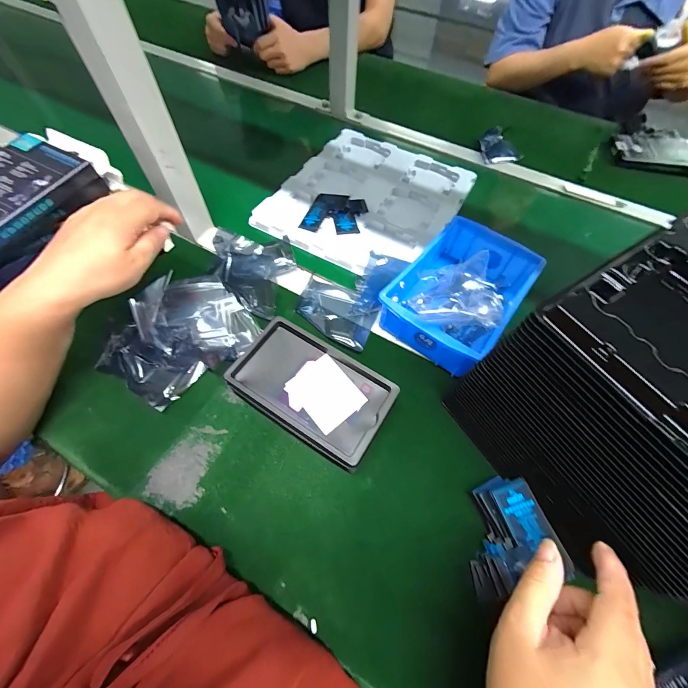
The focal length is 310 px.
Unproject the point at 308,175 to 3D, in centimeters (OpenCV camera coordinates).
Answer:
(-6.3, -29.9, 54.4)

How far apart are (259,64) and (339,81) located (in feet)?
0.93

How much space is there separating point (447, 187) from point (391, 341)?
1.135 ft

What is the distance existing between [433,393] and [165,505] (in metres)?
0.30

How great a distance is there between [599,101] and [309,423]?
1020 mm

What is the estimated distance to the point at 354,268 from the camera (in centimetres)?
45.0

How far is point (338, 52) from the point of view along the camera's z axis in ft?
1.99

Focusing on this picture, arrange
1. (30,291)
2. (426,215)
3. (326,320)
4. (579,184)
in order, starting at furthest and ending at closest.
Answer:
(579,184) → (426,215) → (326,320) → (30,291)

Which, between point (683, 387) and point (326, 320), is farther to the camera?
point (326, 320)

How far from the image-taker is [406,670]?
0.24 metres

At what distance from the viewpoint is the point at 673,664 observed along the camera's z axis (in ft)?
0.76

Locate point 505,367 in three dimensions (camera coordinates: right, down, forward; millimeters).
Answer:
(135, 19, 256)

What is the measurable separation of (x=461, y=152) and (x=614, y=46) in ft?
1.29

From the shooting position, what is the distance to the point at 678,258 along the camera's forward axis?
0.23 m

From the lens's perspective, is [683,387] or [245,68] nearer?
[683,387]

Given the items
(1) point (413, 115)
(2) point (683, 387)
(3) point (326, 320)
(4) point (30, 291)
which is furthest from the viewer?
(1) point (413, 115)

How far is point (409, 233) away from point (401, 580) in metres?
0.45

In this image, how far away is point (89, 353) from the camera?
363mm

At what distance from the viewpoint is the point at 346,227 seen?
1.564 ft

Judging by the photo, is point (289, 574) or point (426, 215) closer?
point (289, 574)

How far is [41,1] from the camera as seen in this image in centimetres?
93.6

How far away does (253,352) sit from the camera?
33.0 centimetres

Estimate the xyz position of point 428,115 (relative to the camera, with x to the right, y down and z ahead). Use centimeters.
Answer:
(20.5, -55.6, 74.5)
